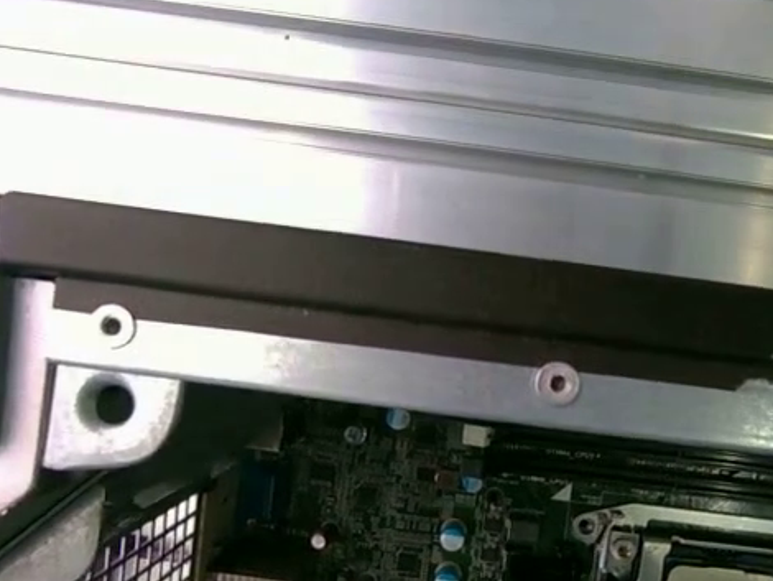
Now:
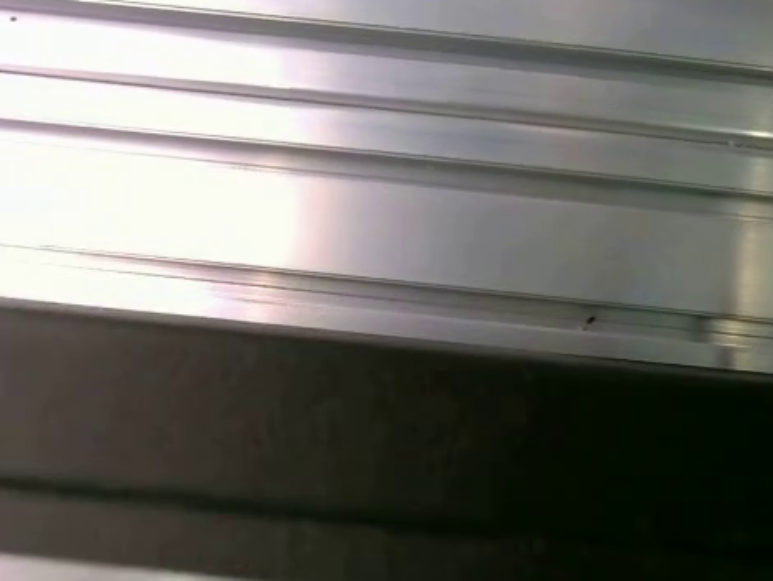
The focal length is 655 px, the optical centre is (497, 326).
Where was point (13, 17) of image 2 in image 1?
[302, 38]
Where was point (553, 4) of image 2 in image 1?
[762, 44]
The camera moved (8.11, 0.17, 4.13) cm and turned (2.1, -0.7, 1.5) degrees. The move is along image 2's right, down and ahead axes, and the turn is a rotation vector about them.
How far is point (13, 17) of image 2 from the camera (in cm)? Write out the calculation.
Same point in image 1: (302, 38)
Lens distortion: small
Without the rotation = (302, 38) rotated by (-2.1, 0.7, -1.5) degrees = (307, 72)
Shift in x = 307 - 13 = 294 px
Pixels from centre = 307 - 497 = -190 px
Depth = (focal length × move right - pixels from centre × move ahead) / shift = (655 × 8.11 - (-190) × 4.13) / 294 = (5312.05 - (-784.7)) / 294 = 6096.75 / 294 = 20.7 cm
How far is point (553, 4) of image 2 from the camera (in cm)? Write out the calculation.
Same point in image 1: (762, 44)
Lens distortion: small
Without the rotation = (762, 44) rotated by (-2.1, 0.7, -1.5) degrees = (760, 64)
Shift in x = 760 - 553 = 207 px
Pixels from centre = 760 - 497 = 263 px
Depth = (focal length × move right - pixels from centre × move ahead) / shift = (655 × 8.11 - 263 × 4.13) / 207 = (5312.05 - 1086.19) / 207 = 4225.86 / 207 = 20.4 cm
